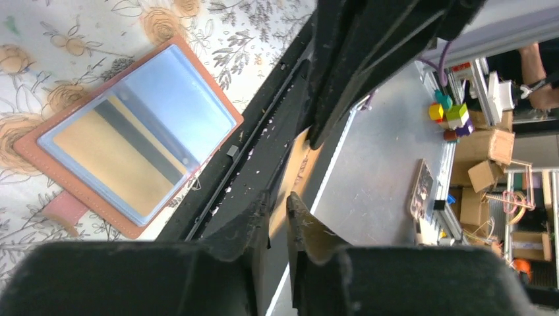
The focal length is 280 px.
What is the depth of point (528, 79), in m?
1.129
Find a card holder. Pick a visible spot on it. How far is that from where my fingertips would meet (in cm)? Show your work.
Where the fingertips would meet: pixel (276, 196), depth ≈ 14.9 cm
Card holder: pixel (124, 145), depth ≈ 22.1 cm
Ahead = object depth - fingertip depth = 22.1 - 14.9 = 7.2 cm
Right of the fingertips ≈ -12.0 cm
Down from the fingertips ≈ -3.1 cm
Distance = √(ahead² + right² + down²) = √(7.2² + (-12.0)² + (-3.1)²) = 14.3 cm
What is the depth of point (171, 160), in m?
0.246
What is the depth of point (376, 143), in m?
0.515
